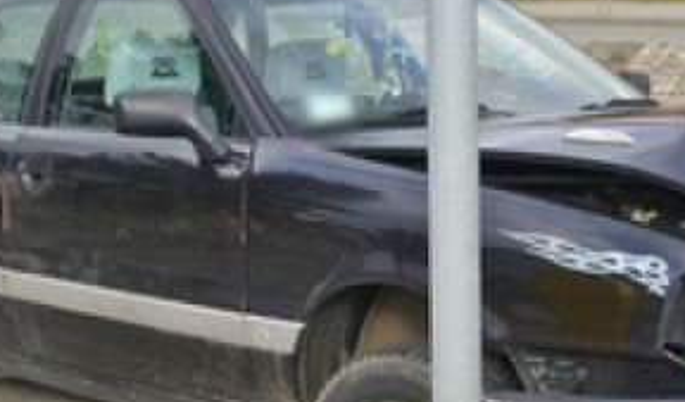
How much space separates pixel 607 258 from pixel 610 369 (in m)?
0.26

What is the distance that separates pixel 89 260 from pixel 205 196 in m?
0.61

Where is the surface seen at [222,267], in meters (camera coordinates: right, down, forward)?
(-0.35, 0.19, 4.50)

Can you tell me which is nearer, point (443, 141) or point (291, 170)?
point (443, 141)

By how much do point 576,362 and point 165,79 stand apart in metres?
1.91

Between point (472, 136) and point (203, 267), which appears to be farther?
point (203, 267)

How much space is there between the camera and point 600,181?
3769 millimetres

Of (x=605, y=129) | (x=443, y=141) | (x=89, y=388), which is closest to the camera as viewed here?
(x=443, y=141)

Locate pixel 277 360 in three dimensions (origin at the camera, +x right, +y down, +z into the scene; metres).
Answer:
(-0.18, 0.45, 4.36)

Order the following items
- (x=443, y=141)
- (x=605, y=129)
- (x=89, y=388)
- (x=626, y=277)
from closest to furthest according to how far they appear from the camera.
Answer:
(x=443, y=141) → (x=626, y=277) → (x=605, y=129) → (x=89, y=388)

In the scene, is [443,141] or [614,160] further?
[614,160]

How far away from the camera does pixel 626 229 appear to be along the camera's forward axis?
11.8ft

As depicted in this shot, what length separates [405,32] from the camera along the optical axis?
502 centimetres

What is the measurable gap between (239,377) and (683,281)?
5.04 ft

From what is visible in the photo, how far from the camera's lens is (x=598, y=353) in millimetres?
3561

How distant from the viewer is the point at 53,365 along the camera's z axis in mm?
5260

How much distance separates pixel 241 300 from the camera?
4440 millimetres

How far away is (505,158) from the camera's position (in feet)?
12.8

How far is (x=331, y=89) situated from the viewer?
475 cm

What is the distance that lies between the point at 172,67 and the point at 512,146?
4.69ft

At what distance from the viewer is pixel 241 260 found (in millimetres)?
4435

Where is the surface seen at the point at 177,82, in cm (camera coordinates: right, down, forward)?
(-52, -38, 493)

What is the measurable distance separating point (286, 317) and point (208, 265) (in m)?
0.36
